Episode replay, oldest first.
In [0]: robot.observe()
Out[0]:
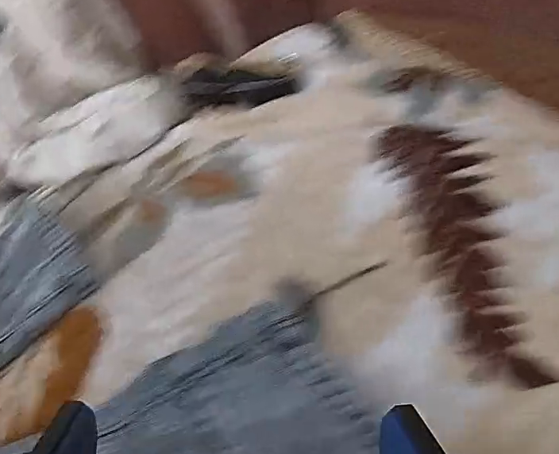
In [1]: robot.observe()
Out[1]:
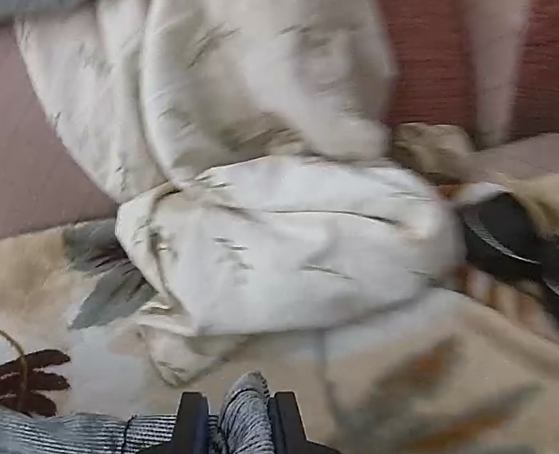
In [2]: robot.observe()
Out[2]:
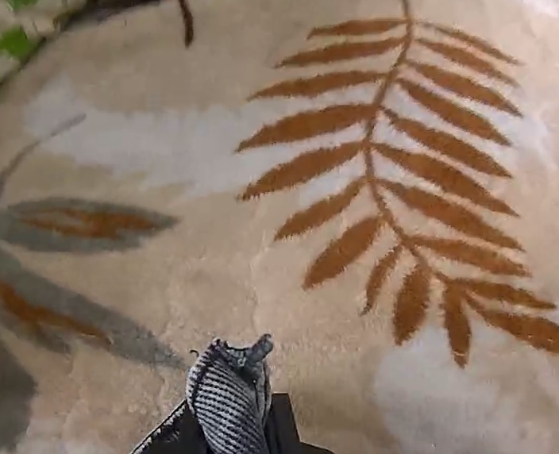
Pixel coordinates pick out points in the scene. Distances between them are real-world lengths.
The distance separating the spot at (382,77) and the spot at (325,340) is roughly 110mm.
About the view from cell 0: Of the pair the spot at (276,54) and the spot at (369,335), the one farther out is the spot at (276,54).
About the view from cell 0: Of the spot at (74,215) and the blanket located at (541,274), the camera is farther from the spot at (74,215).
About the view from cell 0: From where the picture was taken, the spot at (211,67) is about 455mm away.
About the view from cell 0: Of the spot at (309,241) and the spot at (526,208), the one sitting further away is the spot at (309,241).
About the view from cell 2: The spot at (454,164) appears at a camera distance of 177mm.
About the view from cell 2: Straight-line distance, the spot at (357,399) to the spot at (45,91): 178mm.
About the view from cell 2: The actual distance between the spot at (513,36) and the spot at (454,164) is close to 93mm.
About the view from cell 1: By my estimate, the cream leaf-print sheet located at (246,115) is 271mm from the camera.
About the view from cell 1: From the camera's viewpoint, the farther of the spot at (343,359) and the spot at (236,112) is the spot at (236,112).
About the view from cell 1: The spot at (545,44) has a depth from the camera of 347mm.
